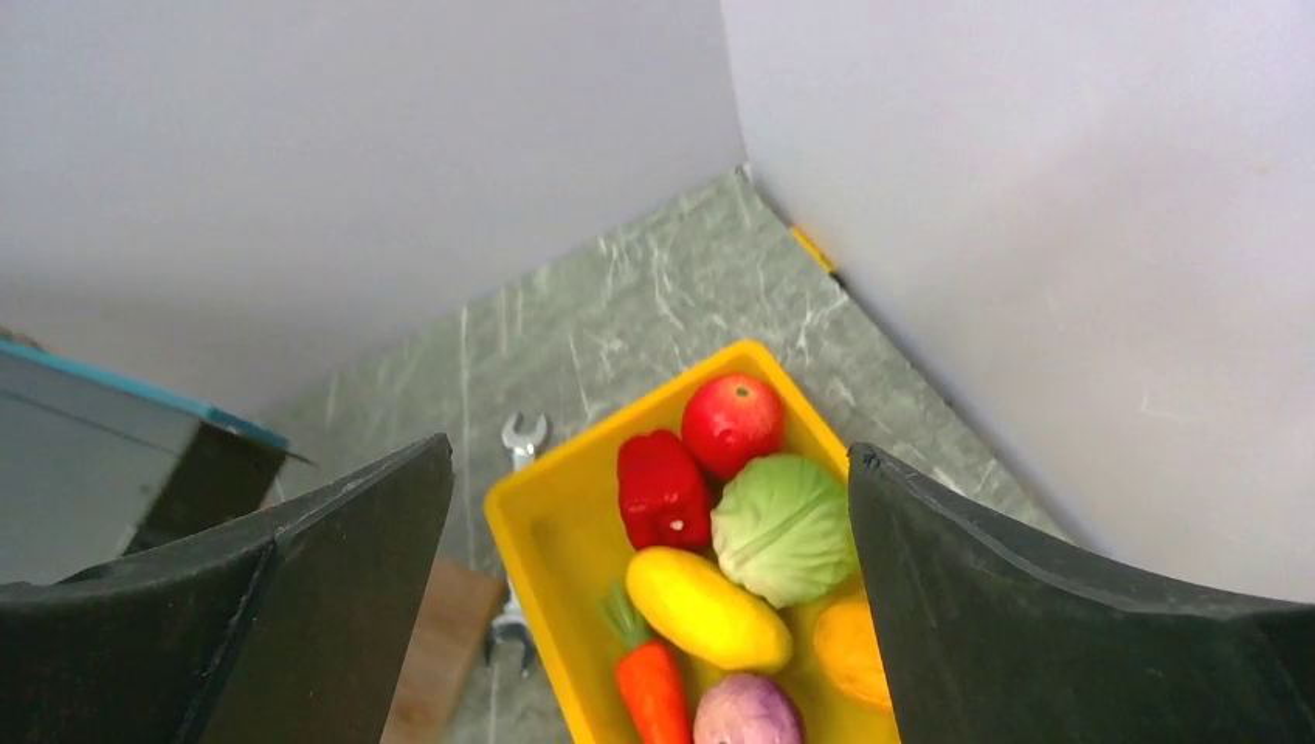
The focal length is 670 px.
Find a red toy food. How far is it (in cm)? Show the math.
Location: (732, 422)
Opposite edges: (689, 448), (777, 396)
Span in the image = sqrt((777 - 689)**2 + (448 - 396)**2) = 102 px
True span ~ 7.5 cm
Depth = focal length * true span / span in the image = 670 * 7.5 / 102 = 49.3 cm
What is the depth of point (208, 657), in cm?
7.3
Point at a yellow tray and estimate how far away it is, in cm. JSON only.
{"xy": [549, 507], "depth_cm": 53.1}
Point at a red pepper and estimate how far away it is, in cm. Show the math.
Location: (664, 496)
Opposite edges: (664, 430), (664, 544)
Span in the image = 544 - 430 = 114 px
True span ~ 8.5 cm
Depth = focal length * true span / span in the image = 670 * 8.5 / 114 = 50.0 cm
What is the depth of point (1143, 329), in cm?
32.3
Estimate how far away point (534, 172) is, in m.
0.636
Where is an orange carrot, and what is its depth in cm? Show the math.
Location: (650, 685)
Opposite edges: (616, 672), (673, 658)
Span in the image = sqrt((673 - 616)**2 + (672 - 658)**2) = 59 px
True span ~ 3.9 cm
Depth = focal length * true span / span in the image = 670 * 3.9 / 59 = 44.3 cm
